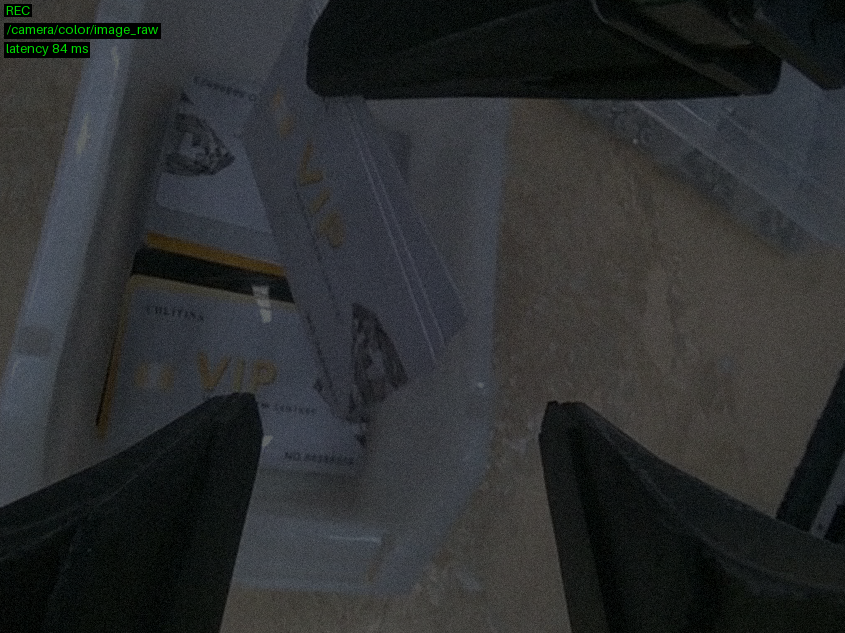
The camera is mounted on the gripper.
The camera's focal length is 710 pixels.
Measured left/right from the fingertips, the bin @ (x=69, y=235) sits 0.078 m left.
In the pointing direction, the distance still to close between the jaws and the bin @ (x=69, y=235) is 0.041 m.
